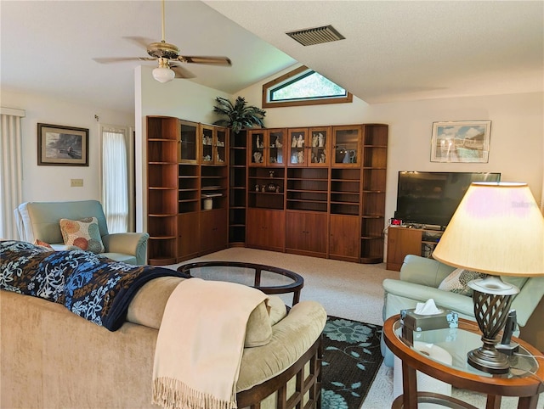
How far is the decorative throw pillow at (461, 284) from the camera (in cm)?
243.9
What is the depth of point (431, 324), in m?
1.93
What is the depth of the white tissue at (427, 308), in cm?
199.4
